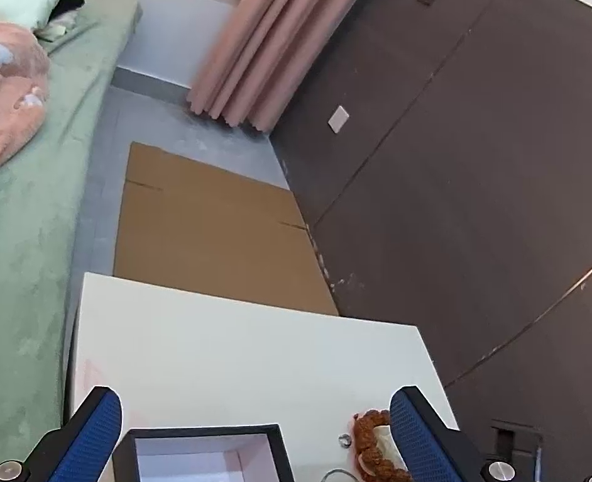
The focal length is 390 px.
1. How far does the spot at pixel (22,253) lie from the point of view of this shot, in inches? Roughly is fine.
11 inches
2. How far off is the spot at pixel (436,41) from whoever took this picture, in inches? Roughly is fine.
43 inches
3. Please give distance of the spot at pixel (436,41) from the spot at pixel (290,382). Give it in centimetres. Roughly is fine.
117 centimetres
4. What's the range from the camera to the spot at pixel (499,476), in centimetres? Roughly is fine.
7 centimetres
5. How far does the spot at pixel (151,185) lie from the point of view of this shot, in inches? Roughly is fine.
45 inches
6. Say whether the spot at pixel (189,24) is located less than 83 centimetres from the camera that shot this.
no
